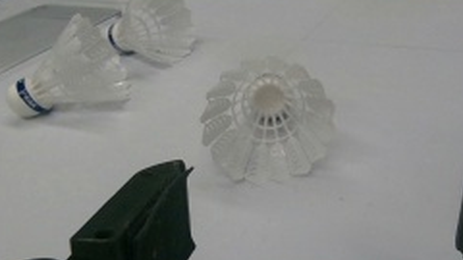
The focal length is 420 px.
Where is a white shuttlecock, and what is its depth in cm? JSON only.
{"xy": [267, 118], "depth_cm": 21.1}
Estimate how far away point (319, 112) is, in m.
0.204
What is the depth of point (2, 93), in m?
0.335
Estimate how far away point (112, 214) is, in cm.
7.6
